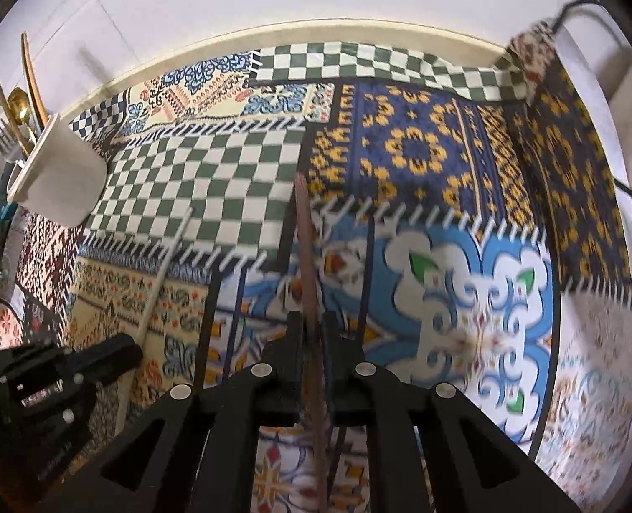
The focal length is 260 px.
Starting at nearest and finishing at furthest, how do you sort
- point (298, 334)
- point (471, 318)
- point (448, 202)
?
point (298, 334), point (471, 318), point (448, 202)

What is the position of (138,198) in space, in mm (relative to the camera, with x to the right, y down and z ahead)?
(-144, -47, 169)

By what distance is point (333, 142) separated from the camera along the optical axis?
0.160 metres

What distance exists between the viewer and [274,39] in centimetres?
17.2

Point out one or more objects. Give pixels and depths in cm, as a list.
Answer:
- brown stick (305,231): 13.9 cm

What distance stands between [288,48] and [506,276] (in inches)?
9.78

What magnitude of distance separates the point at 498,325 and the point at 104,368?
22.7cm

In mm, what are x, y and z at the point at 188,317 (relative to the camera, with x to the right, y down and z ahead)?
(-76, 36, 137)

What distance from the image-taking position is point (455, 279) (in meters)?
0.125

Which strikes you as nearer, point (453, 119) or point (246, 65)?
point (453, 119)

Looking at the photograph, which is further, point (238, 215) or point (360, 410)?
point (238, 215)

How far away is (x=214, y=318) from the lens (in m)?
0.135

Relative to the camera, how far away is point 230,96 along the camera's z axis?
0.622 feet

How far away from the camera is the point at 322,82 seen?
181 mm

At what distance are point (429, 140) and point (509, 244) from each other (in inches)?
3.48

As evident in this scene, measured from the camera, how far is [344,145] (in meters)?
0.158

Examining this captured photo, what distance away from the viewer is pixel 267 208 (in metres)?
0.150

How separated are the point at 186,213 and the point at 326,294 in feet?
0.354
